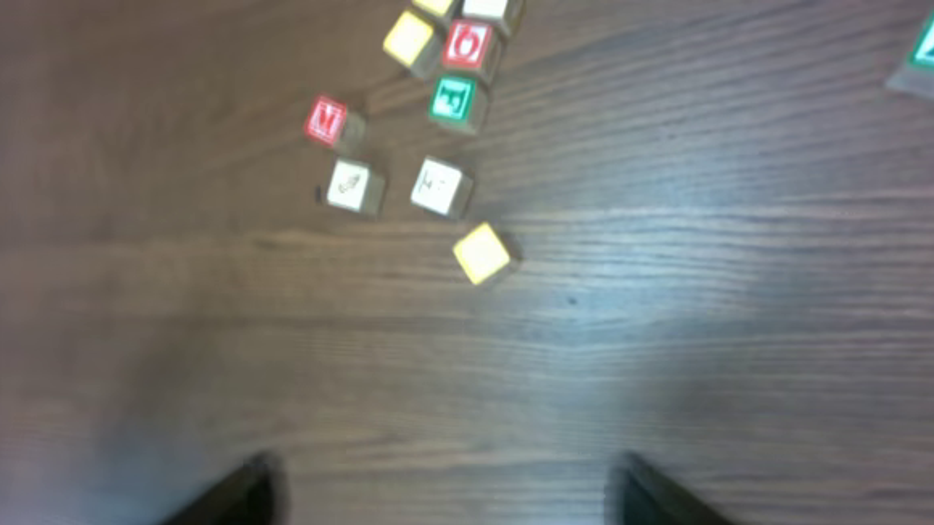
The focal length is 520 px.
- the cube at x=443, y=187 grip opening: 39 mm
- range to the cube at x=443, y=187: 358 mm
